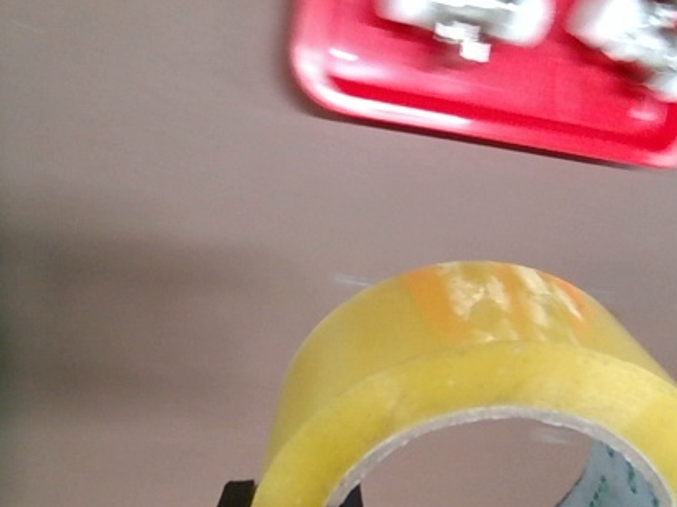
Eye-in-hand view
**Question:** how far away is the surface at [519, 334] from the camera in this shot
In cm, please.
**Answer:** 12.1 cm

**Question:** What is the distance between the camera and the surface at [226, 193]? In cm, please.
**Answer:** 43.1 cm

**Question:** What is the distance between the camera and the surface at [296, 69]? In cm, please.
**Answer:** 41.6 cm

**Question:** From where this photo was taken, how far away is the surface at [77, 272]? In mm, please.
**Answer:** 412 mm

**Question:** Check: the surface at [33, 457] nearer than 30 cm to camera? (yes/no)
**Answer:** no

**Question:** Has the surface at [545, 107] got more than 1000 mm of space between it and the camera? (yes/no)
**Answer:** no

